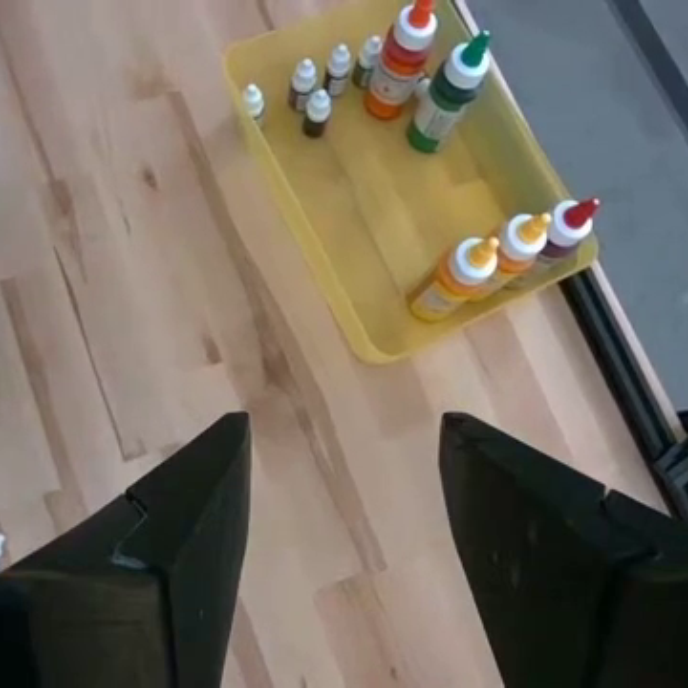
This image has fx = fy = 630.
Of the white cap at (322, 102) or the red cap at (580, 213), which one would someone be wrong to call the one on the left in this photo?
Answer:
the red cap
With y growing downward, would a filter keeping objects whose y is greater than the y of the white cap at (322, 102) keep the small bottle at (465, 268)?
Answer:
yes
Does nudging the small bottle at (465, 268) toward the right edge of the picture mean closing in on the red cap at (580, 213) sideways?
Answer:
yes
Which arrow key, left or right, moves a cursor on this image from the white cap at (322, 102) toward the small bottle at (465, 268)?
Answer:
right
